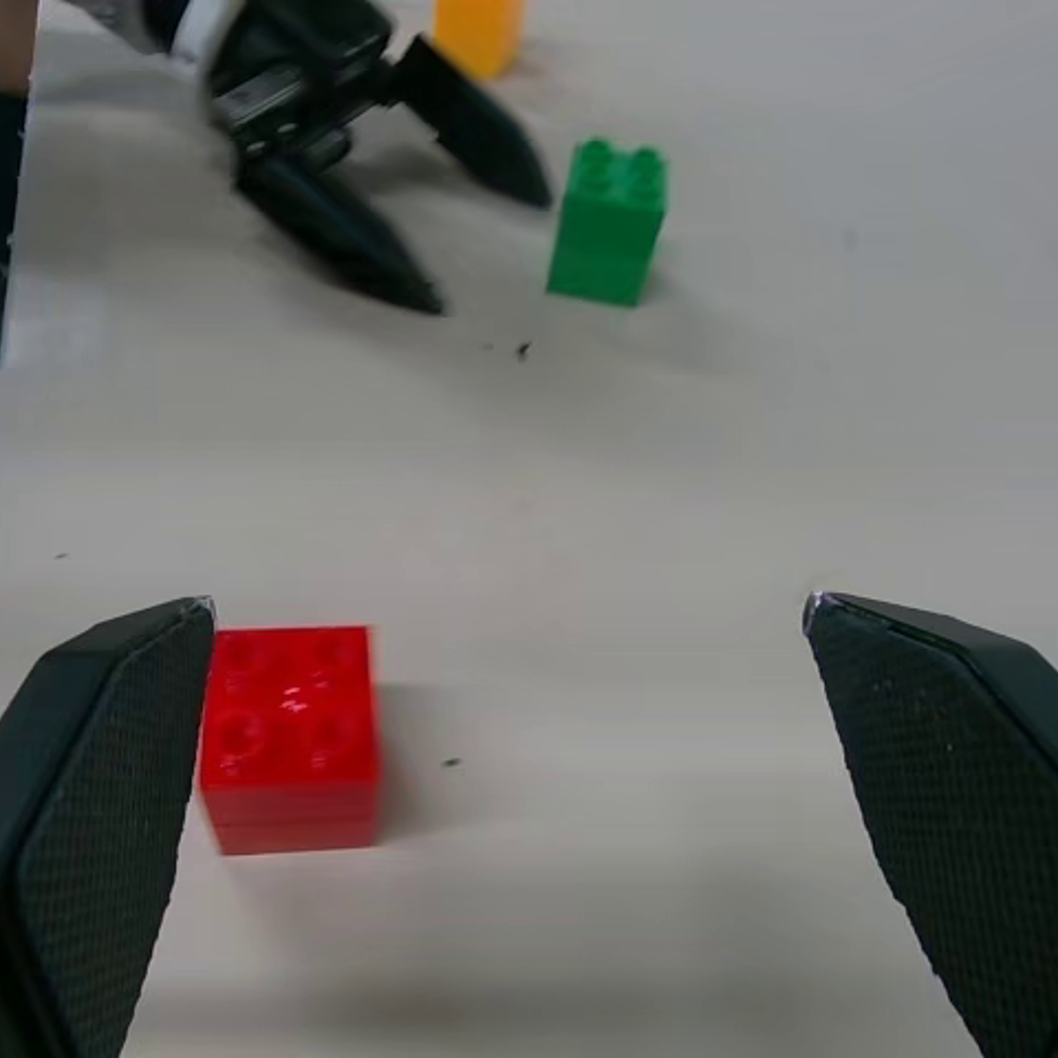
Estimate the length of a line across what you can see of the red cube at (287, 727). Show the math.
Actual span ≈ 4.3 cm
Edges: (283, 629), (292, 849)
Span in the image = √((292 - 283)² + (849 - 629)²) = 220 px
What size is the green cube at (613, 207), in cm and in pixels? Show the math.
Actual span ≈ 4.4 cm
Edges: (596, 298), (624, 153)
Span in the image = √((624 - 596)² + (298 - 153)²) = 148 px
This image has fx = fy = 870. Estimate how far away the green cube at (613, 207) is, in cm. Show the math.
Depth = focal length × actual span / span in the image = 870 × 4.4 / 148 = 25.9 cm
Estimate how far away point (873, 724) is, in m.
0.087
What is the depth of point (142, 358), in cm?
25.3
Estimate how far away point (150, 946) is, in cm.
7.9
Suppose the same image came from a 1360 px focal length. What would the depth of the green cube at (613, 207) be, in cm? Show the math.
Depth = focal length × actual span / span in the image = 1360 × 4.4 / 148 = 40.4 cm
